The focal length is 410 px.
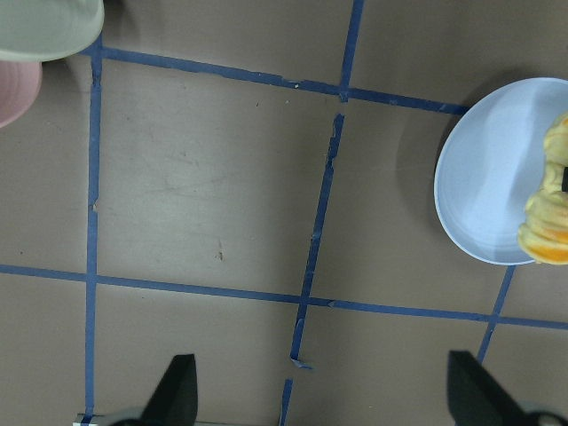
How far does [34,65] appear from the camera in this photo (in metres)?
0.348

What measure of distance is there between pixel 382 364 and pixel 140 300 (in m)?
0.308

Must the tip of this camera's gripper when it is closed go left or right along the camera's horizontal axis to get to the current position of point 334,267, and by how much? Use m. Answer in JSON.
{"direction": "right", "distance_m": 0.041}

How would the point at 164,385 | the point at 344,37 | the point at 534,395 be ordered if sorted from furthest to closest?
1. the point at 534,395
2. the point at 344,37
3. the point at 164,385

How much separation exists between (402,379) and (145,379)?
0.325m

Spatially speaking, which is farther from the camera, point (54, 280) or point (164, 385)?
point (54, 280)

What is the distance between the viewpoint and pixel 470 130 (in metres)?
0.426

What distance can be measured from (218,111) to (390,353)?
35.9 centimetres

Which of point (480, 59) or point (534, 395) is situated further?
point (534, 395)

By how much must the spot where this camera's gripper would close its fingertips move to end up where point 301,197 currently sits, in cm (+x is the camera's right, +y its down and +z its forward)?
(0.3, -7.5, 28.4)

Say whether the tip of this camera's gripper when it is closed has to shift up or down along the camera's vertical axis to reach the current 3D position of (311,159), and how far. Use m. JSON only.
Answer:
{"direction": "up", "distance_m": 0.114}

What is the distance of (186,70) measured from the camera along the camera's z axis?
0.395 metres

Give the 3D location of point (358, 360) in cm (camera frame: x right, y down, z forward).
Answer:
(8.8, 18.7, 51.7)

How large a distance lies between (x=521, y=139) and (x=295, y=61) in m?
0.253

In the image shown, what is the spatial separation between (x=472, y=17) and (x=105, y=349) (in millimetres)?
538

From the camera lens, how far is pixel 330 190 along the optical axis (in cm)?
44.4

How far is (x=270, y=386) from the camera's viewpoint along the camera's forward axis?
52.0cm

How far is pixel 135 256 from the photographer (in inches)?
17.78

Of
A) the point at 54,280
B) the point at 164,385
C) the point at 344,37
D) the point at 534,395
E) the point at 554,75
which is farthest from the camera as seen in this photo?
the point at 534,395

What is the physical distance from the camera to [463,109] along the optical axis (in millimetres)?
426

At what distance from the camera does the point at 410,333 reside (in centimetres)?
50.9

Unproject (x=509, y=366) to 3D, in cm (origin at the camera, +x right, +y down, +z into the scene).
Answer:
(29.1, 20.3, 53.7)

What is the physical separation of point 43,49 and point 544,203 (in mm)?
429

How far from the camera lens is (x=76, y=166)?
0.417m

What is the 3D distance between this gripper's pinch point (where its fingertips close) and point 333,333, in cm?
35.5

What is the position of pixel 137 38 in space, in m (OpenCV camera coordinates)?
(-0.141, -0.163, 0.384)

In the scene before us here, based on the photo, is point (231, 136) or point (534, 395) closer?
point (231, 136)
